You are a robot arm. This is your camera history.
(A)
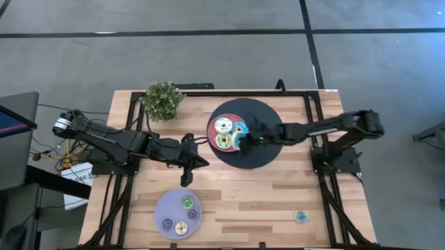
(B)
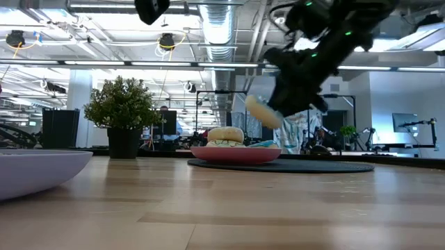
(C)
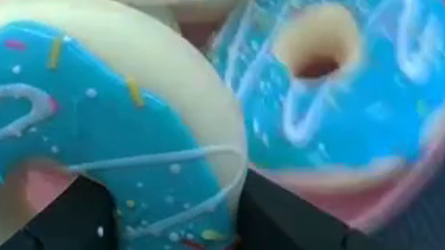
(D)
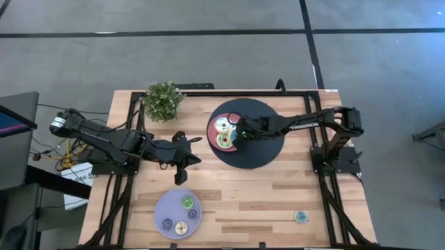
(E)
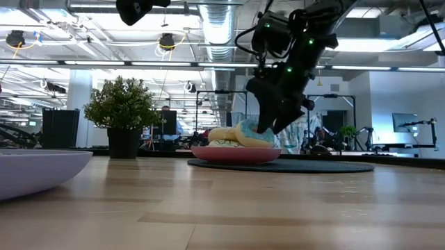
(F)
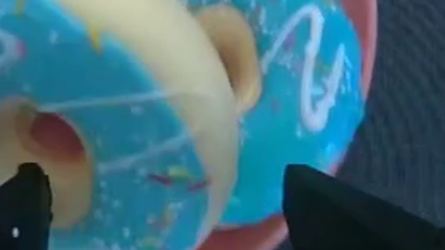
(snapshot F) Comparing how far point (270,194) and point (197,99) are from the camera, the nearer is point (197,99).
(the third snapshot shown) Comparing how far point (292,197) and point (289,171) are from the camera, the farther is point (289,171).
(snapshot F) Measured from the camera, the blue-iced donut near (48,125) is 9.4 cm away.
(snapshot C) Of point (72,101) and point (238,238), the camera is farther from point (238,238).
